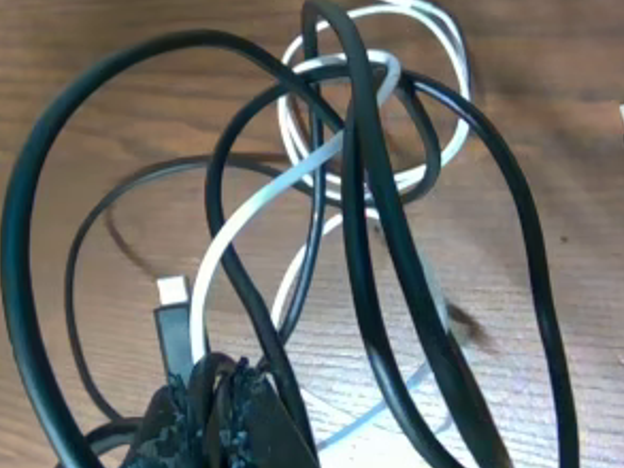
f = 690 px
1. distance camera the spot at (x=33, y=107)
(A) 29.3 inches
(B) 8.2 inches
(C) 15.5 inches
C
2. What distance separates the spot at (x=544, y=179) from the spot at (x=586, y=205)?
0.7 inches.
3. I need to know which of the spot at (x=544, y=179) and the spot at (x=137, y=283) is farther from the camera.
(A) the spot at (x=137, y=283)
(B) the spot at (x=544, y=179)
A
4. Which sits in front relative to the camera, the spot at (x=471, y=169) or the spot at (x=3, y=371)?
(A) the spot at (x=3, y=371)
(B) the spot at (x=471, y=169)
B
5. Give me the range from the camera to the spot at (x=320, y=411).
(A) 13.2 inches
(B) 28.0 inches
A
6. Please tell me the depth of the spot at (x=586, y=205) as seen from the camera.
(A) 5.7 inches
(B) 2.8 inches
(C) 11.6 inches
(D) 1.4 inches
C
7. Let me check the distance from the spot at (x=471, y=169) to the spot at (x=33, y=107).
(A) 6.8 inches
(B) 14.7 inches
(C) 10.0 inches
C
